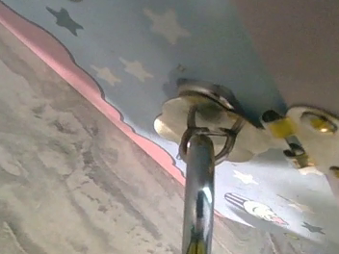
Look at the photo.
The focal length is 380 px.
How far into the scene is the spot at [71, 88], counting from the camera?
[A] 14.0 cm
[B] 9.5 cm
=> B
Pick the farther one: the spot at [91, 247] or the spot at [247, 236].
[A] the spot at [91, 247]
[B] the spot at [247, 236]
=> B
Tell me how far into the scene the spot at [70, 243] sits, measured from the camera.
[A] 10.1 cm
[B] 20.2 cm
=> A
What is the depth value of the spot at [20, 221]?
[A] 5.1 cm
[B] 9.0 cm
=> B
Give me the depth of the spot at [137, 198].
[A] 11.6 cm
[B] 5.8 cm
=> A
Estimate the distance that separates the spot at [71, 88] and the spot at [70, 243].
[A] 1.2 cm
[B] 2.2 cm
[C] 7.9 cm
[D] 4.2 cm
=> D
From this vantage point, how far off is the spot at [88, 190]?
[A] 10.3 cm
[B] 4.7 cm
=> A
